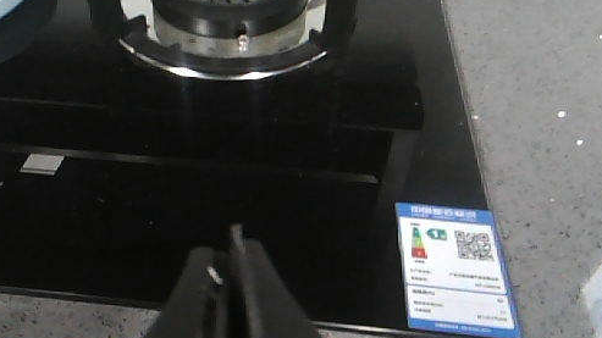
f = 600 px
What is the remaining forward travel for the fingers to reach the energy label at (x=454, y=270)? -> 5.3 inches
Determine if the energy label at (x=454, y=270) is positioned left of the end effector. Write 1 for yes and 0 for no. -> 0
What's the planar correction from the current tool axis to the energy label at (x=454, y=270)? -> 4.0 inches to the right, then 3.3 inches down
